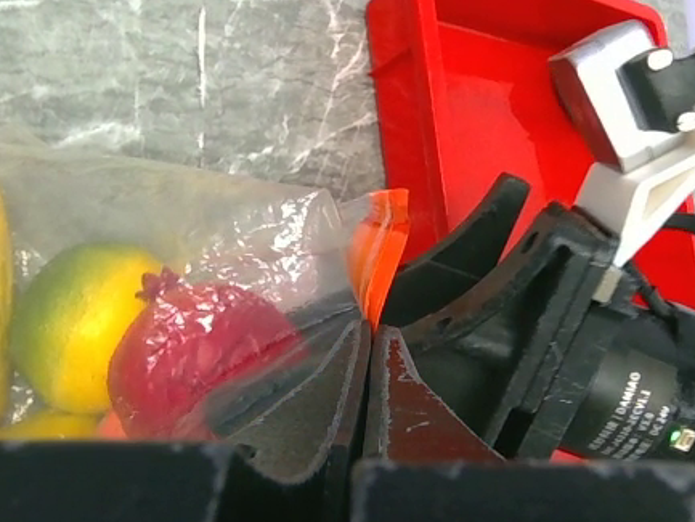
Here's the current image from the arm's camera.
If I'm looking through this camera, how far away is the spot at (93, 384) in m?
approx. 0.259 meters
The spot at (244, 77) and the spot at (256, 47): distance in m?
approx. 0.023 meters
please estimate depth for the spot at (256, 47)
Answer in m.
approx. 0.392 meters
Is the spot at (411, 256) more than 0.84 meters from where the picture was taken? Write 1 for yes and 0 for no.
0
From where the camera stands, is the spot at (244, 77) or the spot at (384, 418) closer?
the spot at (384, 418)
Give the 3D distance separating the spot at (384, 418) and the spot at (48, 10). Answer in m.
approx. 0.323 meters
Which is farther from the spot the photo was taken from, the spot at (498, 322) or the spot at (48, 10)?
the spot at (48, 10)
